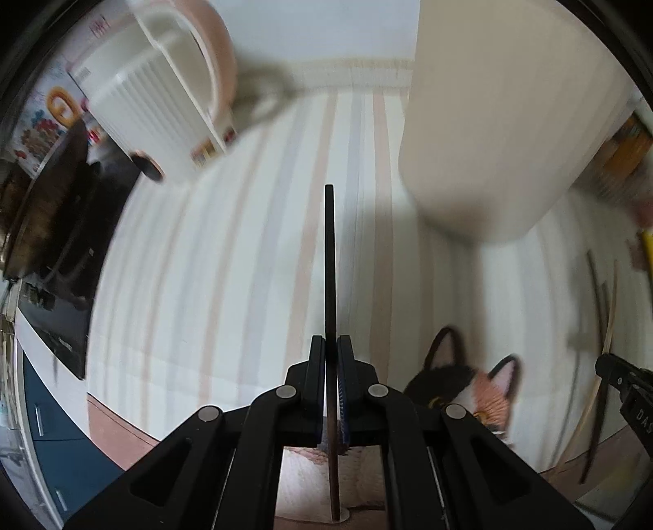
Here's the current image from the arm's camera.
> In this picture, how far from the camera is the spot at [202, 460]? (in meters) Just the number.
0.043
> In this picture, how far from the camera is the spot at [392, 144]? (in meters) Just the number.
0.235
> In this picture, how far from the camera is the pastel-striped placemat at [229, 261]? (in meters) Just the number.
0.213
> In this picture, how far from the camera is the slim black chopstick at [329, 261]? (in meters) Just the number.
0.134
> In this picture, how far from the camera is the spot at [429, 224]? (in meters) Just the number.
0.201
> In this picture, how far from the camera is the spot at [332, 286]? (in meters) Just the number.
0.132
